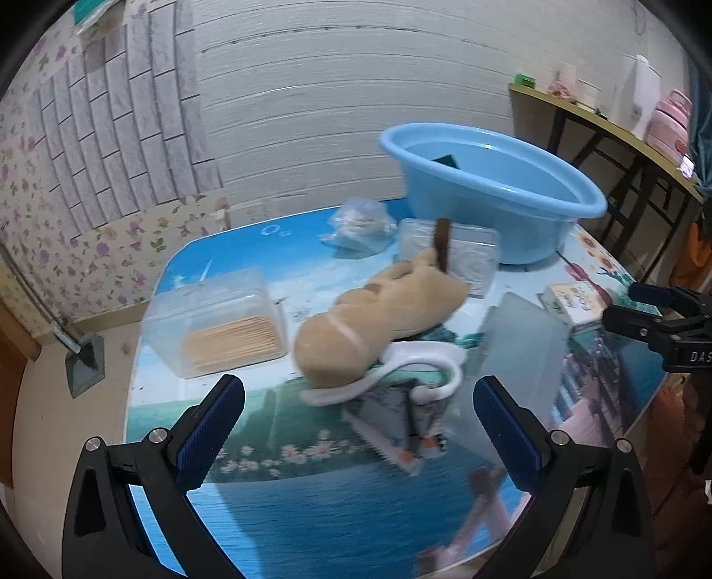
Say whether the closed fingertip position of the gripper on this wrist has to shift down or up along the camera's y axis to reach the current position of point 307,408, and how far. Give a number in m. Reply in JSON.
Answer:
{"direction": "down", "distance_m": 0.034}

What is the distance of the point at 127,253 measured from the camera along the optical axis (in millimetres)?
686

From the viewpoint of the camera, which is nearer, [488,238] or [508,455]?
[508,455]

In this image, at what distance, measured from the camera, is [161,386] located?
0.166 meters

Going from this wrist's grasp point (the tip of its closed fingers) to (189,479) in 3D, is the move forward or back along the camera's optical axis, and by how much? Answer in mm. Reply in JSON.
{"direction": "back", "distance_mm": 76}

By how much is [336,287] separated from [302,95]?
1.948ft

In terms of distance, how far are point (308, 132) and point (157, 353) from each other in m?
0.666

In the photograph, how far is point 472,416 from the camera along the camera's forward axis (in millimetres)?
123

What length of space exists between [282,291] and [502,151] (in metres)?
0.352

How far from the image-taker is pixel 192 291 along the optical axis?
150 mm

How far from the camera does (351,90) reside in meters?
0.553

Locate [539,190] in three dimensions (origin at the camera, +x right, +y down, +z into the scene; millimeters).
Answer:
(247, -145, 291)

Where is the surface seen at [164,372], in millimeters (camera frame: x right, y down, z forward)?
(-156, 60, 175)

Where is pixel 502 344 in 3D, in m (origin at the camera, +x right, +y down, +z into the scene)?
(0.089, 0.029, 0.150)

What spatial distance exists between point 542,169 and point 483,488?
375mm

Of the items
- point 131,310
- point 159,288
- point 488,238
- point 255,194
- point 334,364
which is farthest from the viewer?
point 131,310

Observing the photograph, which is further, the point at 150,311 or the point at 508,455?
the point at 150,311

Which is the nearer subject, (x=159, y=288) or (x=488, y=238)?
(x=488, y=238)

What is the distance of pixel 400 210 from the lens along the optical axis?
1.050 feet

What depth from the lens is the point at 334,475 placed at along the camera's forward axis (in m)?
0.130

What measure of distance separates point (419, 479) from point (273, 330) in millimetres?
127

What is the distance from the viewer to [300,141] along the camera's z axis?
62.9cm

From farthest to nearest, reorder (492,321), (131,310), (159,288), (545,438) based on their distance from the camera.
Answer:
(131,310)
(159,288)
(492,321)
(545,438)

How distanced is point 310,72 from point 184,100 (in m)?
0.327

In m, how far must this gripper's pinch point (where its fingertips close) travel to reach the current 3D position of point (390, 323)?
0.038

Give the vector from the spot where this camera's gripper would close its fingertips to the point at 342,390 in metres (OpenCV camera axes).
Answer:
(-0.008, 0.016, 0.012)

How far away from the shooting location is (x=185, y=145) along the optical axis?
534mm
